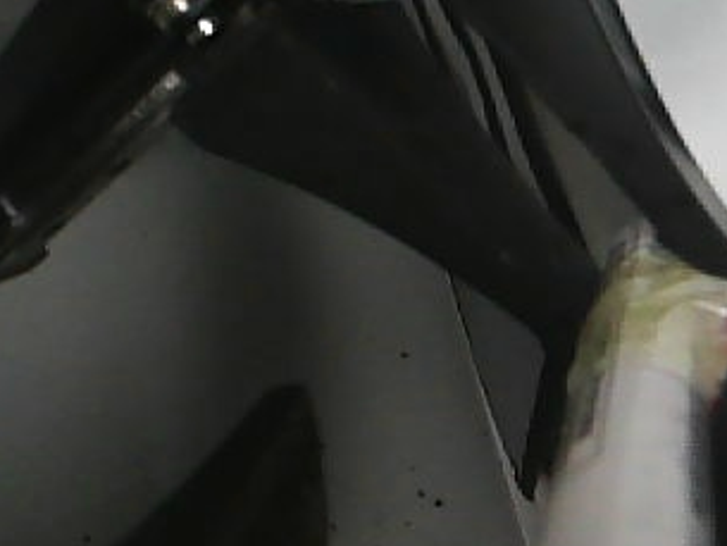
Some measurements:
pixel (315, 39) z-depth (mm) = 140
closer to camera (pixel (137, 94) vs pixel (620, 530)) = pixel (620, 530)
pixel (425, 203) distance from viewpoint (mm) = 148
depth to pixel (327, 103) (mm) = 142
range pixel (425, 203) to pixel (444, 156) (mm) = 7
